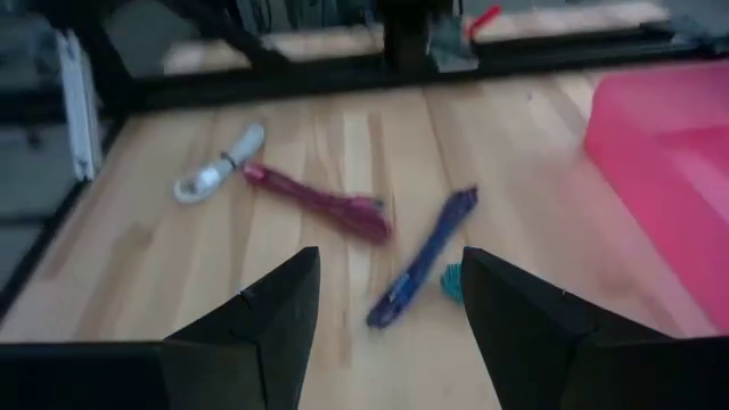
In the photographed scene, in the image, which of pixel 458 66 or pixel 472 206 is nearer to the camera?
pixel 472 206

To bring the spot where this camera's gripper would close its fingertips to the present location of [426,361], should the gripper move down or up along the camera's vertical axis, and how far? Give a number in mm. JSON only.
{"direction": "down", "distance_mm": 86}

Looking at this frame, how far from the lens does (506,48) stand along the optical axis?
19.20 inches

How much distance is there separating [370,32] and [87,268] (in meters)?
0.48

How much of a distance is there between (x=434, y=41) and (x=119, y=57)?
377mm

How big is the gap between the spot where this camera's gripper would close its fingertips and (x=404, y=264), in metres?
0.19

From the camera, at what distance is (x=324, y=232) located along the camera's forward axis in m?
0.32

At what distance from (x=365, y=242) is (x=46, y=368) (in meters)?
0.28

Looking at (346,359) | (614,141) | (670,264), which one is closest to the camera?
(346,359)

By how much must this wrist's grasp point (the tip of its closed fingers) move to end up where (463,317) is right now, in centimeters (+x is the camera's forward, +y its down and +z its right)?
(15.3, 6.3, 6.1)

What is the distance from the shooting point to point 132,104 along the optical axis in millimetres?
468

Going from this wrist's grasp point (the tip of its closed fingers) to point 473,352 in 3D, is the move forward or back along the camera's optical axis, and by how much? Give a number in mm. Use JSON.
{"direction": "forward", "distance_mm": 136}

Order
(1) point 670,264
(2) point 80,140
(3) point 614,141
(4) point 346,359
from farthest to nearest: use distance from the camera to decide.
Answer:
(2) point 80,140 → (3) point 614,141 → (1) point 670,264 → (4) point 346,359

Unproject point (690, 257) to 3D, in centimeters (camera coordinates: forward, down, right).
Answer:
(25.5, 3.9, 22.8)

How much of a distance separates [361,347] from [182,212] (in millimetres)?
217

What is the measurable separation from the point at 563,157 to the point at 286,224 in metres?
0.27

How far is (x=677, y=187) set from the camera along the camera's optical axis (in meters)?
0.26

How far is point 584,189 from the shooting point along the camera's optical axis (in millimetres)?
333

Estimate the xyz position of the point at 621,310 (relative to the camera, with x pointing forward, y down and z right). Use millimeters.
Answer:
(257, 76, 181)

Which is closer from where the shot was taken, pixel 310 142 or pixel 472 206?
pixel 472 206

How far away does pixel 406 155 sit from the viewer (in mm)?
383

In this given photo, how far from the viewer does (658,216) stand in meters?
0.28

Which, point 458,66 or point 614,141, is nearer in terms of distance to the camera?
point 614,141

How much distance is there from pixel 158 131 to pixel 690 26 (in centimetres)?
67.7

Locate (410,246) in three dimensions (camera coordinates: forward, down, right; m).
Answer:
(0.306, 0.037, 0.040)

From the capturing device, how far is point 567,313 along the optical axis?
67 millimetres

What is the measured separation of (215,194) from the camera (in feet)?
1.20
